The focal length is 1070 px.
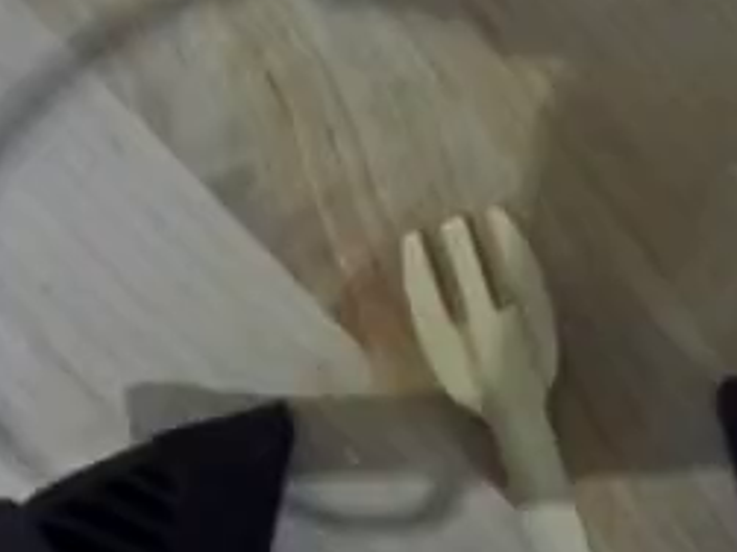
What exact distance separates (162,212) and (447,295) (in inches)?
2.11

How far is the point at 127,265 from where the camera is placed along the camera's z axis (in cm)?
20.4

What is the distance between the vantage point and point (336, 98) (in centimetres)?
19.0

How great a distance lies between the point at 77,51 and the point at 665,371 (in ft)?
0.393

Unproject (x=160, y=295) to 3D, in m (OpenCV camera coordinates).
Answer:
(-0.038, 0.004, 0.205)

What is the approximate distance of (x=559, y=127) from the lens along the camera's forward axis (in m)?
0.187

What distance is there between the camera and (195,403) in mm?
211

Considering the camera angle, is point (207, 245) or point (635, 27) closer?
point (635, 27)

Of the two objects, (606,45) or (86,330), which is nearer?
(606,45)

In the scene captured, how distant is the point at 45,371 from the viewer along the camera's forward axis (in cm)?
21.2

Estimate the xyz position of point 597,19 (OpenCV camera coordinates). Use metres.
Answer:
(0.039, -0.044, 0.181)

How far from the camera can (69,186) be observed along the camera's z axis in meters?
0.201

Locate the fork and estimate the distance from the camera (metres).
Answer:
(506, 406), 0.203 metres

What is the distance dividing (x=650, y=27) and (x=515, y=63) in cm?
2.4

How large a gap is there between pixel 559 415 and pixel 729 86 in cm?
6.9

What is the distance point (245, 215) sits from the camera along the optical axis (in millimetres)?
199

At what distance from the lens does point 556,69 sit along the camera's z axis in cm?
18.4
